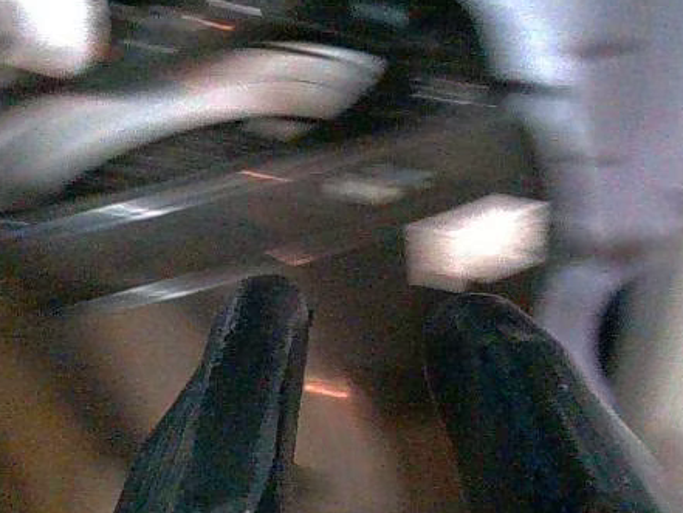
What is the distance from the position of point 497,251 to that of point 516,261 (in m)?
0.02

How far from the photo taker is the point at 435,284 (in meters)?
0.38

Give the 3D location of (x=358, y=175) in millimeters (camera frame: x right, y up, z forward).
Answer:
(9, 43, 334)

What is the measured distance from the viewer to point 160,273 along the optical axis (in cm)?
33.3

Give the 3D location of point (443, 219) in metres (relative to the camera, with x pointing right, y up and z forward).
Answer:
(0.058, 0.021, 0.361)

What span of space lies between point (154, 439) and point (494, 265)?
33.9cm

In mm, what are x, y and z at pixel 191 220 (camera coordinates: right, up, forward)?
(-78, 18, 321)

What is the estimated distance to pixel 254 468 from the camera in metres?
0.06

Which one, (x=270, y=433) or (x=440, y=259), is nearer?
(x=270, y=433)

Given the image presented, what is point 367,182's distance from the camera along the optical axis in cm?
33.7

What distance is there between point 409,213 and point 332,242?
4.7 centimetres

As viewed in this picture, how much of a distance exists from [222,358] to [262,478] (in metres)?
0.02

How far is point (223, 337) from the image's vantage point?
3.10 inches

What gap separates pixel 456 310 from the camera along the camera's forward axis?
0.09 m

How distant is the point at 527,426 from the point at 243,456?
0.03 m

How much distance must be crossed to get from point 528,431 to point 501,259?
33.0 cm

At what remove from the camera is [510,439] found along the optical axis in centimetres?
6.5

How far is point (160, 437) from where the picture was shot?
0.07 m

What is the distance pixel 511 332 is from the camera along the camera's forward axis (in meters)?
0.08
